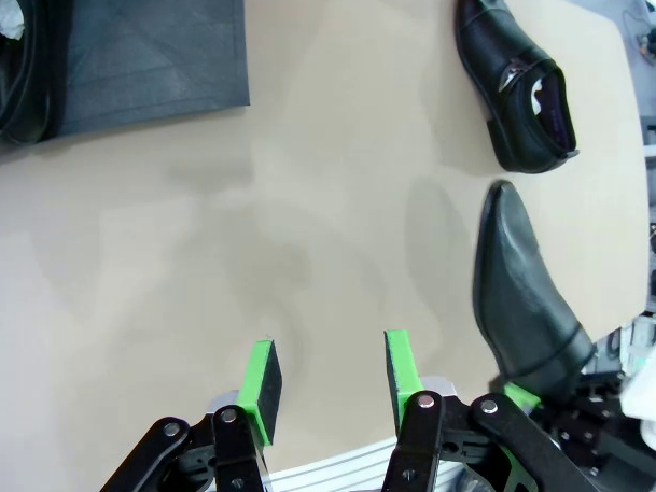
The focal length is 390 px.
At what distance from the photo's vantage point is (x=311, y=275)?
395 millimetres

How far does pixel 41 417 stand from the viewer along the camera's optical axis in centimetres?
31.5

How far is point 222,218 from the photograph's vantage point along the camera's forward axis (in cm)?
36.4

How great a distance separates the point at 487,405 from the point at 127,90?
314 mm

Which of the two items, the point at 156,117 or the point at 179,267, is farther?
the point at 179,267

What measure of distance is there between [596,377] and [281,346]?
1.002 ft

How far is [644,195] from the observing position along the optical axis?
0.583m

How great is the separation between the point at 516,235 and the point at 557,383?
13.1cm

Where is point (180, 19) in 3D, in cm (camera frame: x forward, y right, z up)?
(26.1, -11.8, 18.1)

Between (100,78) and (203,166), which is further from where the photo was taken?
(203,166)

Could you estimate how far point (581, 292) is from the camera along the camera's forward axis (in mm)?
532

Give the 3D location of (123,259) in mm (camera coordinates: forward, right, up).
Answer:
(337, -194, -13)

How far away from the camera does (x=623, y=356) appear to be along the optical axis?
1930 mm

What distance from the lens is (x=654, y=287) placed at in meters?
1.761

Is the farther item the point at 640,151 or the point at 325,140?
the point at 640,151

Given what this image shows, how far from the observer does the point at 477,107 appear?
441 millimetres

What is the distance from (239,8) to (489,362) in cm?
49.9

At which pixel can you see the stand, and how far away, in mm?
(142, 51), 260 mm

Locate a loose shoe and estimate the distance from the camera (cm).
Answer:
(519, 82), 37.3 cm
